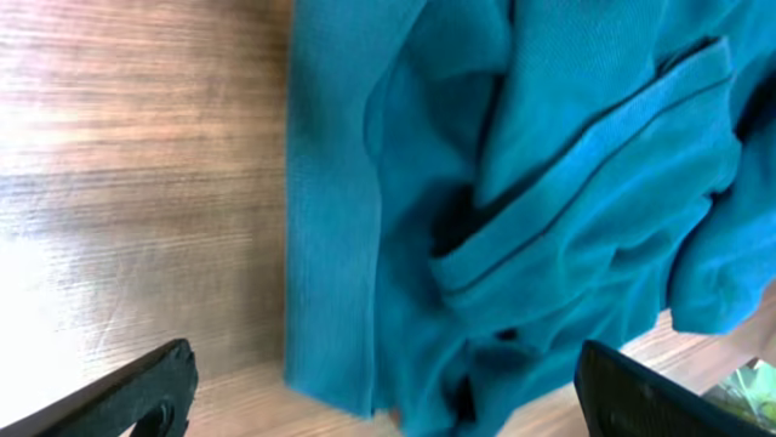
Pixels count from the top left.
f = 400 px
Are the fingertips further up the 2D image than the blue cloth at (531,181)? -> no
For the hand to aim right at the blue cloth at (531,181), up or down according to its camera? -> up
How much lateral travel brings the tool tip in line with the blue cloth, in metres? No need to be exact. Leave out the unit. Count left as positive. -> -0.06
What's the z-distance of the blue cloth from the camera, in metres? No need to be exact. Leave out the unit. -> 0.15
